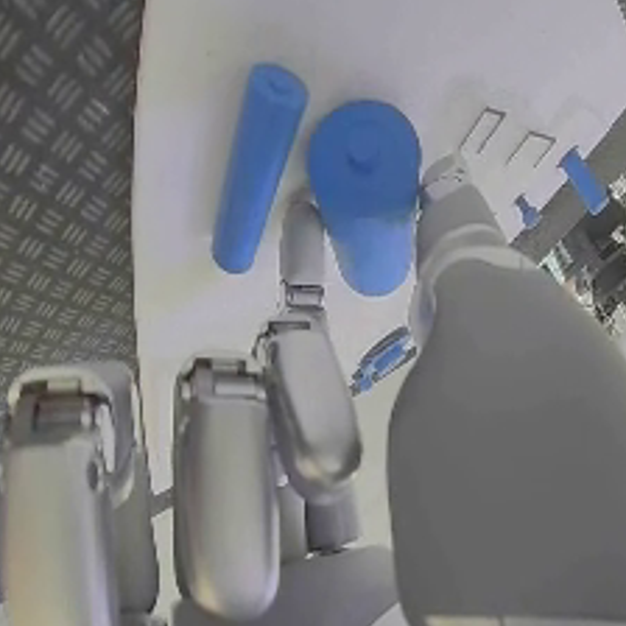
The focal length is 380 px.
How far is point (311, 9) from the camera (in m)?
0.08
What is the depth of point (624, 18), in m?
0.16
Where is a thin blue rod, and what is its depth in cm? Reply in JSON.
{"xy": [258, 163], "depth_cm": 8.5}
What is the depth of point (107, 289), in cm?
10.6
